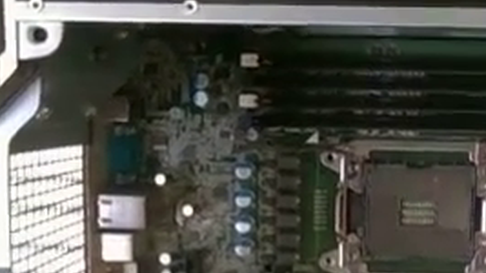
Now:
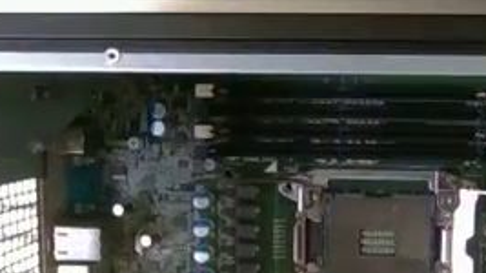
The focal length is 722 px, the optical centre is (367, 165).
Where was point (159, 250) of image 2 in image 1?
[199, 220]
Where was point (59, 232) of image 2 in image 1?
[103, 199]
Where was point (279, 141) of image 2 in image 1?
[322, 111]
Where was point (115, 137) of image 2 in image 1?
[156, 107]
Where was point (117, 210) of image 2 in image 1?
[159, 179]
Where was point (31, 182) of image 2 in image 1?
[79, 149]
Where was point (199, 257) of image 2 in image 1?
[240, 227]
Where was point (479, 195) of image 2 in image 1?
out of view
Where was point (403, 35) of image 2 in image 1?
out of view
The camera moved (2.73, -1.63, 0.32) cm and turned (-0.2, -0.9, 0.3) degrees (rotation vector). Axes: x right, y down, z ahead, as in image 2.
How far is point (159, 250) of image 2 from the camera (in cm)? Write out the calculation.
In image 1: (199, 220)
Lens distortion: small
With the camera's turn undone = (199, 220) rotated by (0.2, 0.9, -0.3) degrees = (211, 218)
Shift in x = 211 − 159 = 52 px
Pixels from centre = 211 − 367 = -156 px
Depth = (focal length × move right − pixels from centre × move ahead) ÷ shift = (722 × 2.73 − (-156) × 0.32) ÷ 52 = (1971.06 − (-49.92)) ÷ 52 = 2020.98 ÷ 52 = 38.9 cm
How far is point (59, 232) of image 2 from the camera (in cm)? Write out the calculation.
In image 1: (103, 199)
Lens distortion: small
With the camera's turn undone = (103, 199) rotated by (0.2, 0.9, -0.3) degrees = (116, 198)
Shift in x = 116 − 59 = 57 px
Pixels from centre = 116 − 367 = -251 px
Depth = (focal length × move right − pixels from centre × move ahead) ÷ shift = (722 × 2.73 − (-251) × 0.32) ÷ 57 = (1971.06 − (-80.32)) ÷ 57 = 2051.38 ÷ 57 = 36.0 cm
